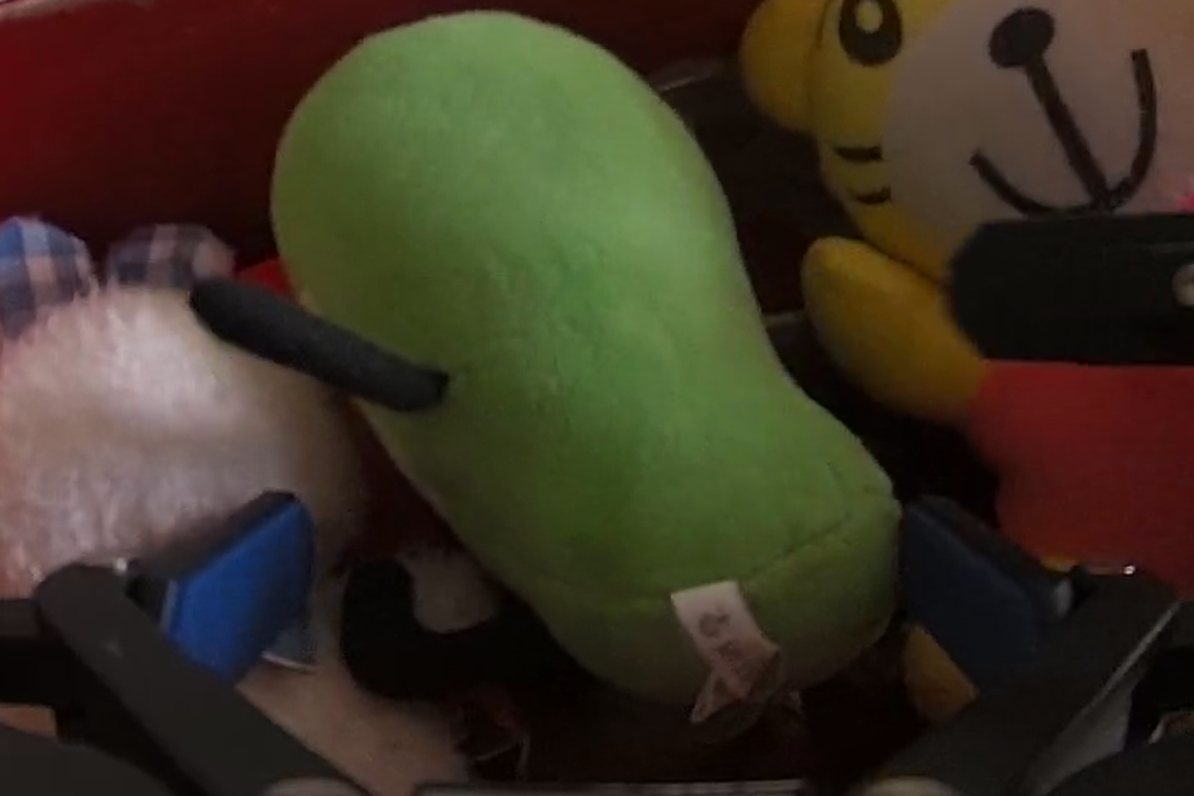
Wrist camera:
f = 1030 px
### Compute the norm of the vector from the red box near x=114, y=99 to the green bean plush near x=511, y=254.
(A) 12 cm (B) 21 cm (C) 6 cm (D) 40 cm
A

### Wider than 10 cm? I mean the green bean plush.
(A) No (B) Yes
A

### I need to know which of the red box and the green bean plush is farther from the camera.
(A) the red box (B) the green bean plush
A

